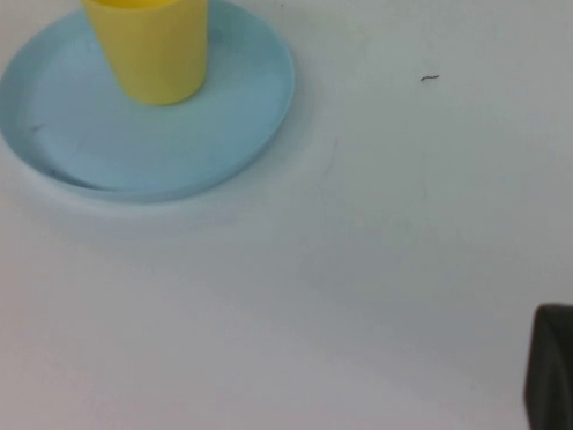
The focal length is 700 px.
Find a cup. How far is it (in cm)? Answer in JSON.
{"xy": [148, 19], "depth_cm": 38.7}
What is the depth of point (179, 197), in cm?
40.6
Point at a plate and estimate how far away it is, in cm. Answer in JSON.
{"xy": [79, 135], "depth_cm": 44.0}
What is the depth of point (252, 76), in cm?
47.3
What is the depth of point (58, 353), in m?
0.349
